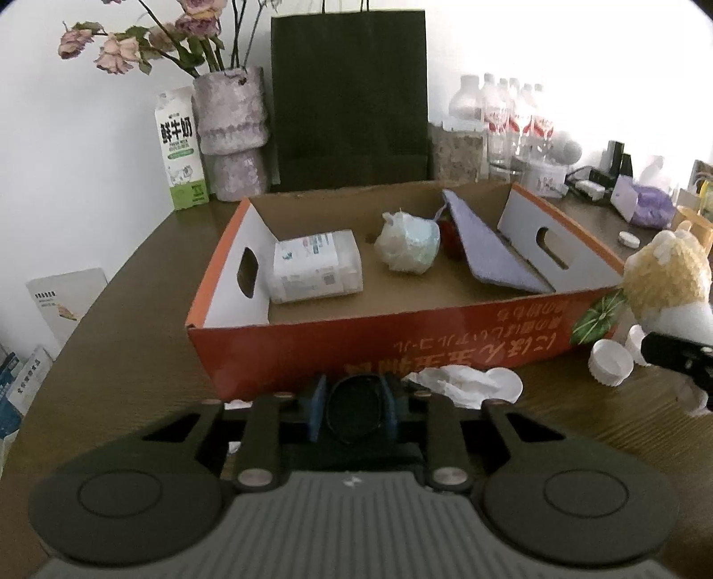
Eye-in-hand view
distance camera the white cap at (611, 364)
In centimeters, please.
approx. 20.0cm
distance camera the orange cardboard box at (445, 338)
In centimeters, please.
approx. 19.2cm
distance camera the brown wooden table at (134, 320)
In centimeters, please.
approx. 29.9cm
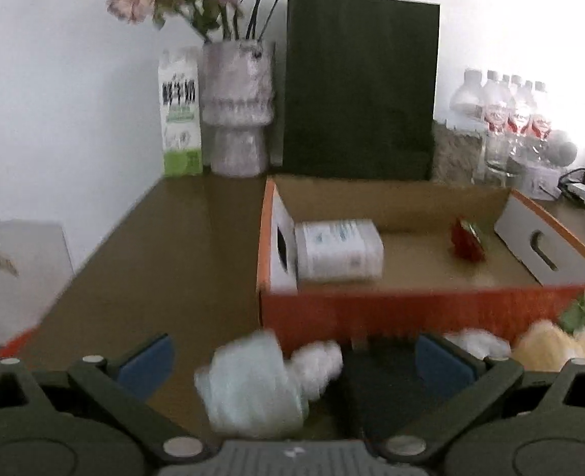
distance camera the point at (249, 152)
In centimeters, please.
approx. 65.5cm
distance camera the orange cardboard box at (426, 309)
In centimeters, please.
approx. 25.7cm
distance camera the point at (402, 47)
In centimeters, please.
approx. 55.0cm
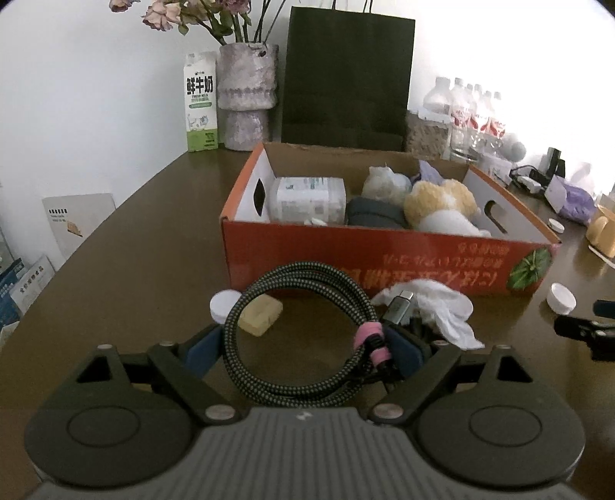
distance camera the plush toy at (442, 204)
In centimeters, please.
approx. 27.5cm
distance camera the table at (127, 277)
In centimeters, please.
approx. 24.8cm
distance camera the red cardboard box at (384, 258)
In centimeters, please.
approx. 21.2cm
